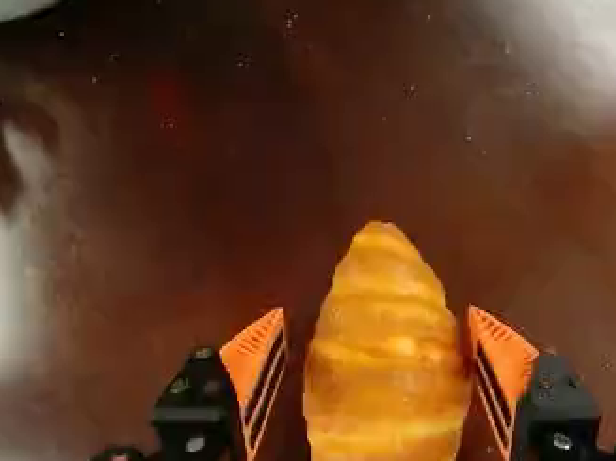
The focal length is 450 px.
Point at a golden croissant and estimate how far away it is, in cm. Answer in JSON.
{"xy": [385, 384], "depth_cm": 16.2}
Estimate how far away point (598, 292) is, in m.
0.208
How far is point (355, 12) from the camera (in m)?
0.270
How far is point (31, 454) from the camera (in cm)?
21.7
